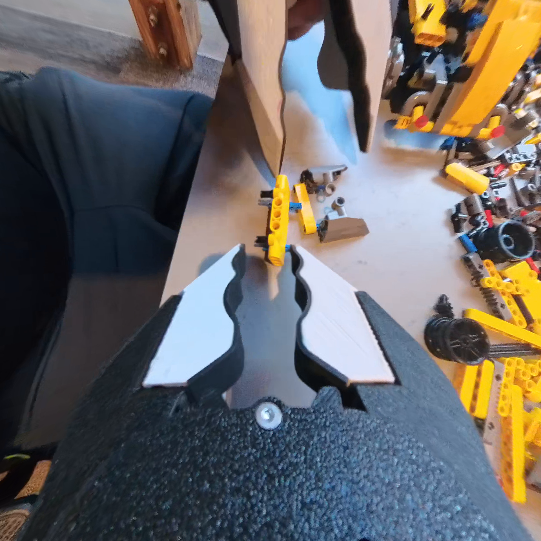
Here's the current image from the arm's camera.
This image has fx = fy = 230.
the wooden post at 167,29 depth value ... 33 in
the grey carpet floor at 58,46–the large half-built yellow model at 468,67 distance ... 59 in
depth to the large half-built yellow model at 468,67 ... 6 in
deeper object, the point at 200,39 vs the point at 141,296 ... The point at 200,39
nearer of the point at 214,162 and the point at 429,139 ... The point at 214,162
